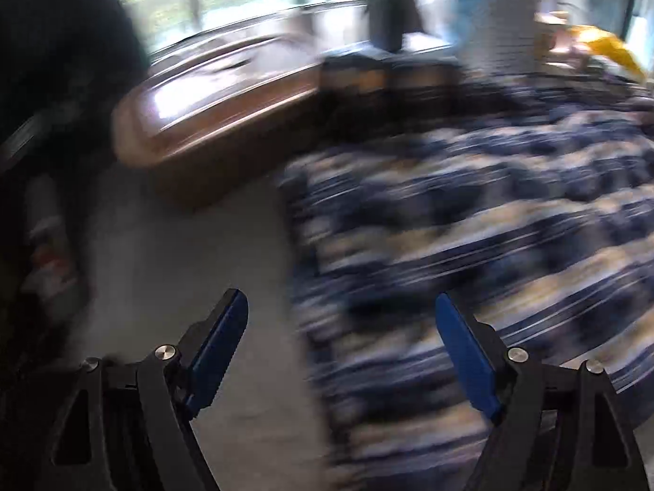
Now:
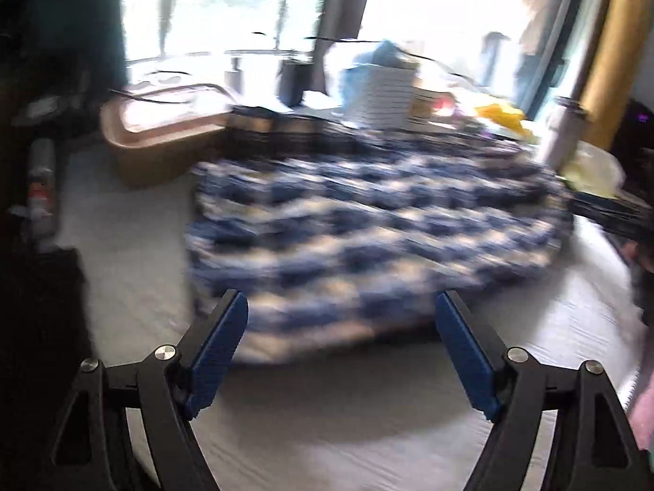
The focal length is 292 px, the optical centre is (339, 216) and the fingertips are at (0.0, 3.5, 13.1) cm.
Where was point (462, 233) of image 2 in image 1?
out of view
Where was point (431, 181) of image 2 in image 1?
[604, 148]
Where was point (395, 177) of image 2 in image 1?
[568, 145]
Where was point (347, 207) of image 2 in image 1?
[544, 210]
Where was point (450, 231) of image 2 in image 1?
[646, 225]
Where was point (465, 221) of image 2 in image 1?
[652, 205]
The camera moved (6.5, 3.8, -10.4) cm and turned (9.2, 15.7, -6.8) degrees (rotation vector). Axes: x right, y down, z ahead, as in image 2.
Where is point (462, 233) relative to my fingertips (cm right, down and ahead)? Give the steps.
Match in image 1: out of view, so can't triangulate
Estimated depth ≈ 26.8 cm
Right of the camera ≈ 12.0 cm
Down from the camera ≈ 1.7 cm
From the fingertips = (right, down, depth) − fingertips = (12.0, 1.7, 26.8) − (0.0, 3.5, 13.1) = (12.0, -1.8, 13.7) cm
Between the fingers? no
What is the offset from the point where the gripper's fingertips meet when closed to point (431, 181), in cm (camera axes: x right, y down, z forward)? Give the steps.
Match in image 1: (604, 148)
Lens distortion: too large to triangulate
Estimated depth ≈ 32.7 cm
Right of the camera ≈ 10.7 cm
Down from the camera ≈ -4.0 cm
From the fingertips = (right, down, depth) − fingertips = (10.7, -4.0, 32.7) − (0.0, 3.5, 13.1) = (10.7, -7.5, 19.6) cm
Between the fingers? no
